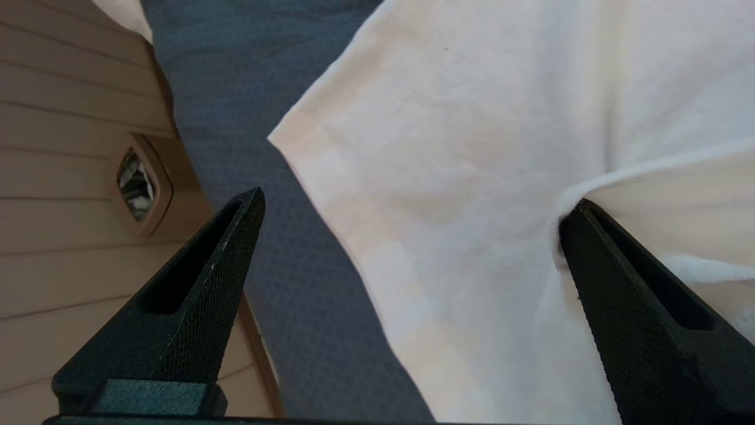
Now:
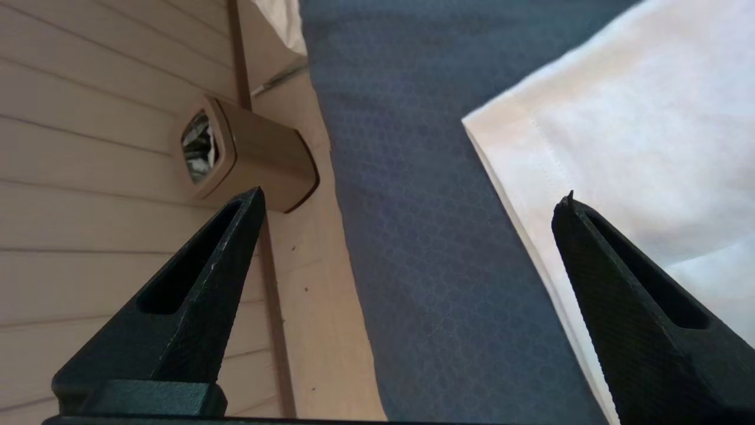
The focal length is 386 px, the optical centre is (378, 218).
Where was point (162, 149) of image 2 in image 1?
[100, 195]
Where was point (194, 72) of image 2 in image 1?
[121, 111]
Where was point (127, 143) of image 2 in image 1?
[62, 196]
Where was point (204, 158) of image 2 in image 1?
[145, 195]
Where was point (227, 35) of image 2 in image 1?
[149, 68]
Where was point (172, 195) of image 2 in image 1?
[120, 237]
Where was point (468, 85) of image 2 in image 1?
[273, 104]
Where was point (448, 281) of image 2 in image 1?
[289, 279]
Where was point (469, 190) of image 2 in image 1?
[289, 197]
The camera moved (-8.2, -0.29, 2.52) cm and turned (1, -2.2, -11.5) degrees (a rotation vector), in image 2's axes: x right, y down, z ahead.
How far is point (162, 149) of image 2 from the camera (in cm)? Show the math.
Same point in image 1: (100, 195)
Lens distortion: small
Corrected for the turn = (100, 195) rotated by (-1, 2.2, 11.5) degrees = (131, 150)
Shift in x = 131 - 162 = -31 px
Pixels from centre = 131 - 378 = -247 px
Depth = (focal length * move right - pixels from centre * move ahead) / shift = (386 * (-8.2) - (-247) * 2.52) / (-31) = (-3165.2 - (-622.44)) / (-31) = -2542.76 / (-31) = 82.0 cm
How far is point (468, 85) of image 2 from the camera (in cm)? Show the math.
Same point in image 1: (273, 104)
Lens distortion: small
Corrected for the turn = (273, 104) rotated by (-1, 2.2, 11.5) degrees = (313, 95)
Shift in x = 313 - 468 = -155 px
Pixels from centre = 313 - 378 = -65 px
Depth = (focal length * move right - pixels from centre * move ahead) / shift = (386 * (-8.2) - (-65) * 2.52) / (-155) = (-3165.2 - (-163.8)) / (-155) = -3001.4 / (-155) = 19.4 cm
